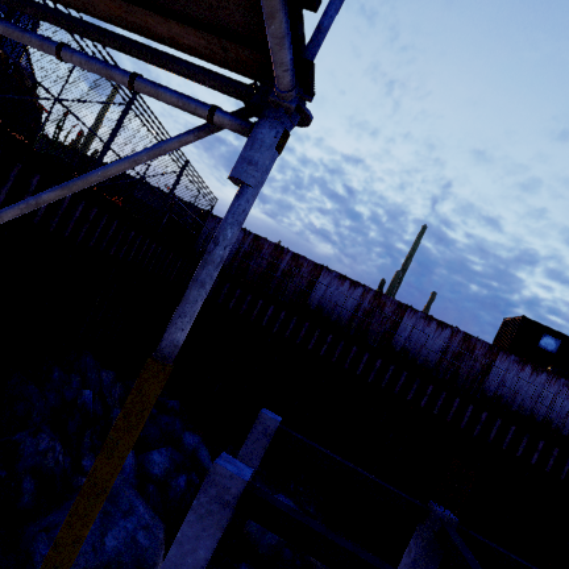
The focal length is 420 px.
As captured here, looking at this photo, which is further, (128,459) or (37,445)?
(128,459)

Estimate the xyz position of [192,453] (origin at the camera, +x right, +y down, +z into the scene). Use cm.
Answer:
(-307, 560, 1363)

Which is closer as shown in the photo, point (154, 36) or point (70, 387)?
point (154, 36)

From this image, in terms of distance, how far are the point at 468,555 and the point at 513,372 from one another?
34.7ft

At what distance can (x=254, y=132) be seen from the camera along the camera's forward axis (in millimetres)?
1463

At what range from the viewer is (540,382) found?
17683mm

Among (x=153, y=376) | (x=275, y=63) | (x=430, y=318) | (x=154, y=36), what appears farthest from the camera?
(x=430, y=318)

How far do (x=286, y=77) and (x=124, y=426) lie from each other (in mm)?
1232

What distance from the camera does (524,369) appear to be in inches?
701

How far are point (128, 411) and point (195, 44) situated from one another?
4.15 feet

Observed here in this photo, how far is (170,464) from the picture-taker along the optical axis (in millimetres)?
12603

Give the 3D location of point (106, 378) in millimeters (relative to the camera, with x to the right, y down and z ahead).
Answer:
(-5509, 2908, 12525)

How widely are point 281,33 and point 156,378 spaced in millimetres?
1101

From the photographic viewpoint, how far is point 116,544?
9.06m

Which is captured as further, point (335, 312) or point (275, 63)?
point (335, 312)

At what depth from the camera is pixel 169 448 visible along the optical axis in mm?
13196

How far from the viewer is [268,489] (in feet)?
47.5

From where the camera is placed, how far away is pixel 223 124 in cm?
153

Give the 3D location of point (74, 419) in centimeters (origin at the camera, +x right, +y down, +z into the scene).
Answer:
(-547, 351, 1051)

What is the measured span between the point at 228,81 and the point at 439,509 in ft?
39.7

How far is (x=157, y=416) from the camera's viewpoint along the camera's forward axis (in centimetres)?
1443

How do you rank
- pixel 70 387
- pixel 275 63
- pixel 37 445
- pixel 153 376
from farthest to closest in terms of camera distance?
pixel 70 387 → pixel 37 445 → pixel 153 376 → pixel 275 63

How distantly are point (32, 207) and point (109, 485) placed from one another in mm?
1095
